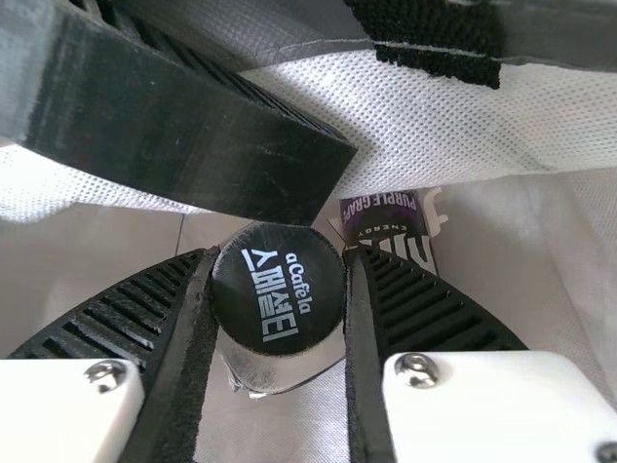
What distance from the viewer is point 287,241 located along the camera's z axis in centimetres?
10.2

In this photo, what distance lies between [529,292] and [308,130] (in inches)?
8.79

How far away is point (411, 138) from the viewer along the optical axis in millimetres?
93

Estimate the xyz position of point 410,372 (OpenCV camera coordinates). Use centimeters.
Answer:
(1.7, 2.3, 6.3)

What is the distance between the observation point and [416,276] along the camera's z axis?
0.099m

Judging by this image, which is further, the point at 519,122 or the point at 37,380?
the point at 519,122

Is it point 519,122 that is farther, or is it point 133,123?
point 519,122

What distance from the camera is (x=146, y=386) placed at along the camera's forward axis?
66 millimetres

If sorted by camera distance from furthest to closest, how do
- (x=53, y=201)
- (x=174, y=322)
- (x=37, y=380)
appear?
1. (x=53, y=201)
2. (x=174, y=322)
3. (x=37, y=380)

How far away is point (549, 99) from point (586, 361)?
7.85 inches

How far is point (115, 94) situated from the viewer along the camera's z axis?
0.060m

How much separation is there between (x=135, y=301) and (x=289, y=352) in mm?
41

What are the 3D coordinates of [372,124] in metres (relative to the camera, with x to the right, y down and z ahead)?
(0.015, -0.026, 0.092)

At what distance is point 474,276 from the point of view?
0.833 feet

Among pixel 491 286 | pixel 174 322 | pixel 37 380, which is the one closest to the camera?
pixel 37 380

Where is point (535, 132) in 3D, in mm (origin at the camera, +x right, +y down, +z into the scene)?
(53, -23, 88)

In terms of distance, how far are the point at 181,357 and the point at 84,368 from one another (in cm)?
1.7

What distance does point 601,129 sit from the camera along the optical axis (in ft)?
0.269

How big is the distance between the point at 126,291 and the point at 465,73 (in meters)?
0.091

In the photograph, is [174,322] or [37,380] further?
[174,322]

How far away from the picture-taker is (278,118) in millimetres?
73

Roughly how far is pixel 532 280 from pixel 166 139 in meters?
0.249

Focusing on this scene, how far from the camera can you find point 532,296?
0.239 m
